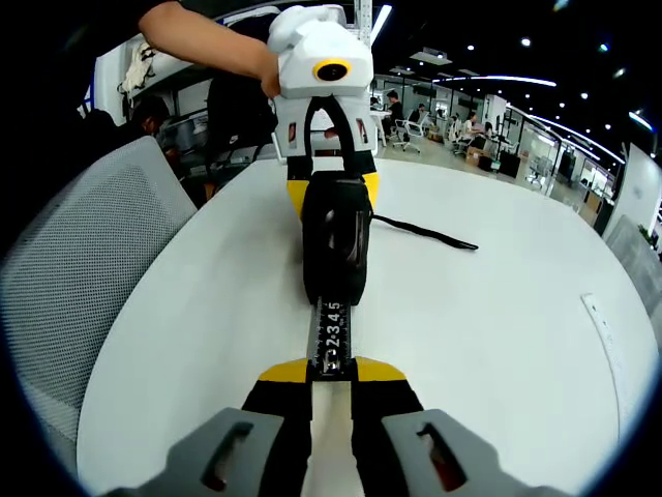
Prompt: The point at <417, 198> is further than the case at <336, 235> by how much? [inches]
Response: Roughly 7.3 inches

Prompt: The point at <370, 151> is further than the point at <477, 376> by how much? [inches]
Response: Roughly 2.7 inches

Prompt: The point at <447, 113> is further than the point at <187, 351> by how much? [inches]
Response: Roughly 164.9 inches

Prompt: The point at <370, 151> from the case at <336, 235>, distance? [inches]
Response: Roughly 4.0 inches

